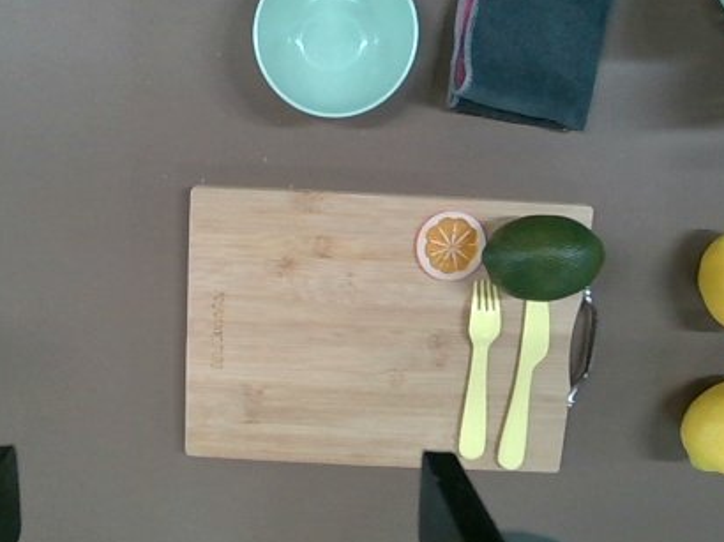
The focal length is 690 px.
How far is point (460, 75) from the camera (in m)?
0.522
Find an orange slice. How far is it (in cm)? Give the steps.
Location: (449, 240)
Edges: (450, 212), (450, 279)
Apparent size = 279 - 212 = 67 px
Actual size ≈ 5.5 cm
Distance from the camera = focal length × actual size / apparent size = 690 × 5.5 / 67 = 56.6 cm
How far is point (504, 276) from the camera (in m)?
0.519
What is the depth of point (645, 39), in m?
0.545
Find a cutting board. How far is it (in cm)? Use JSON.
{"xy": [327, 348], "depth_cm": 57.8}
